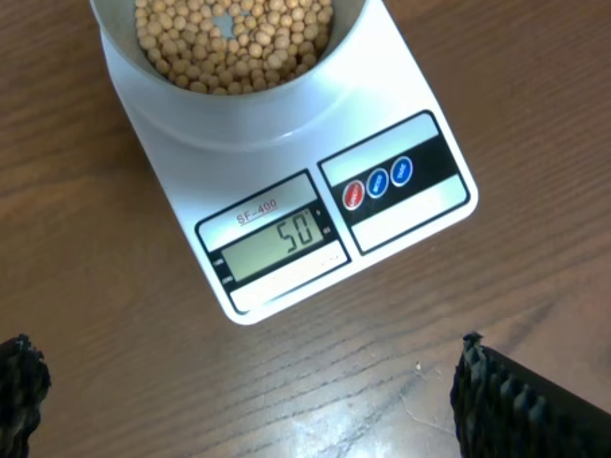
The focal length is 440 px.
Longest visible extent of the display?
[A] 51 mm
[B] 84 mm
Answer:
A
To pick up the display, how wide is it across, in mm?
Answer:
19 mm
